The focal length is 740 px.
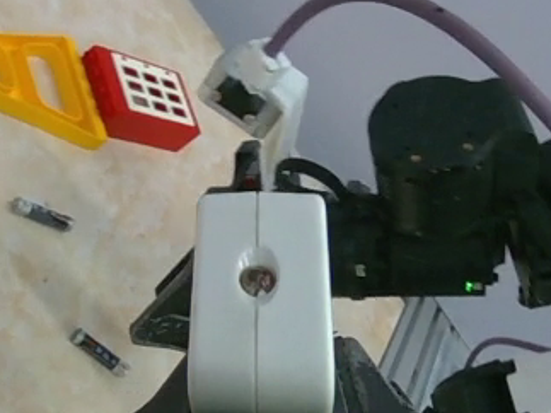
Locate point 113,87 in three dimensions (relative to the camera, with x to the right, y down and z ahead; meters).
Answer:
(-0.125, -0.091, 0.578)

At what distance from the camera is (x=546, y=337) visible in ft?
2.89

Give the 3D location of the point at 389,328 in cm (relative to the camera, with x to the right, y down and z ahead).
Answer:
(12.5, 13.4, 79.8)

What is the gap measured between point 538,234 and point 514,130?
0.195ft

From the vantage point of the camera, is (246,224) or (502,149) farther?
(502,149)

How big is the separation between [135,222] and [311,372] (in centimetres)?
48.2

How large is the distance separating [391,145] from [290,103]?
0.218 feet

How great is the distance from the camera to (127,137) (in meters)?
0.60

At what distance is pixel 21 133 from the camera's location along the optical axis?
1.708ft

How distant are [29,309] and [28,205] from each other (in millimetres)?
72

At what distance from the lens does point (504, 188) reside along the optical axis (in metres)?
0.34

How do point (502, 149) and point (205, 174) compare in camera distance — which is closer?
point (502, 149)

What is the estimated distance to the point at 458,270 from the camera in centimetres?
37.0

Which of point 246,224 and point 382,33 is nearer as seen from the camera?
point 246,224

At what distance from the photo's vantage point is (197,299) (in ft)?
0.34

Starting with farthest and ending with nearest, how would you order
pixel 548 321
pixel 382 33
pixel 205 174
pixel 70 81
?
pixel 548 321, pixel 382 33, pixel 205 174, pixel 70 81

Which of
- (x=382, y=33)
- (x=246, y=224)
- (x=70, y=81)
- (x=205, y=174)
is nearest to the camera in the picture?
(x=246, y=224)

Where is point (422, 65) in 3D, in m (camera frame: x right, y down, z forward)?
(0.159, -0.152, 0.812)

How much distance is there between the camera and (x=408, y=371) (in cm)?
77.9

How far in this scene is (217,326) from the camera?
10.1 centimetres

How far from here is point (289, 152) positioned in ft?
1.29

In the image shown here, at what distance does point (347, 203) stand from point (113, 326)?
19.9 centimetres

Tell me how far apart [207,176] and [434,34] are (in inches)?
11.98
